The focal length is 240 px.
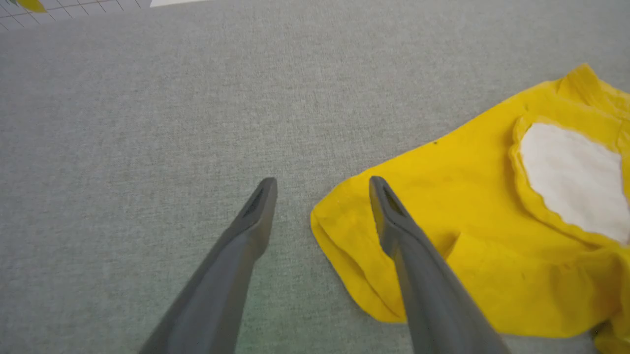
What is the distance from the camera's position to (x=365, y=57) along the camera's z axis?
7.76 inches

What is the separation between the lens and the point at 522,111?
0.165 m

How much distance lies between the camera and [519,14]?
0.761 feet

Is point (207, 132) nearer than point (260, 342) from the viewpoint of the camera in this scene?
No

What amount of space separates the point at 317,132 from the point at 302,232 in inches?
2.63

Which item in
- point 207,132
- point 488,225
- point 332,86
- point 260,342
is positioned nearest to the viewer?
point 260,342

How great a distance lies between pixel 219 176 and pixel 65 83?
0.548 feet

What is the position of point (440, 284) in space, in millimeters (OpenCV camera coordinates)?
(36, 33, 66)

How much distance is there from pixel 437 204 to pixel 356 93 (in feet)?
0.311

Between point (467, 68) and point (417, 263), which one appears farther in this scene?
point (467, 68)

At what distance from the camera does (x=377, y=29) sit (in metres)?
0.217

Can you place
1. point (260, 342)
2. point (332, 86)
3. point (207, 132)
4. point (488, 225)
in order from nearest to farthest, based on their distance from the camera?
point (260, 342), point (488, 225), point (207, 132), point (332, 86)

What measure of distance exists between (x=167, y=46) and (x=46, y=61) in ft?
0.372

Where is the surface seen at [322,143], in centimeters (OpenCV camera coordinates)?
(0.6, -1.6, 15.5)

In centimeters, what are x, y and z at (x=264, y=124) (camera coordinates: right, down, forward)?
(-3.3, -2.9, 16.3)

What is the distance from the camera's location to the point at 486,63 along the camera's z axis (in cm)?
19.4

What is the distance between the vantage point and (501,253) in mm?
124

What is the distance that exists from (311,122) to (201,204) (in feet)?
0.281

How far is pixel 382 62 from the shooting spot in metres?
0.194

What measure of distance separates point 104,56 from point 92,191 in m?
0.136

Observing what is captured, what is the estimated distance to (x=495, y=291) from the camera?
11.2cm

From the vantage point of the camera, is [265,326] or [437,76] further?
[437,76]

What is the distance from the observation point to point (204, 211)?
134 millimetres
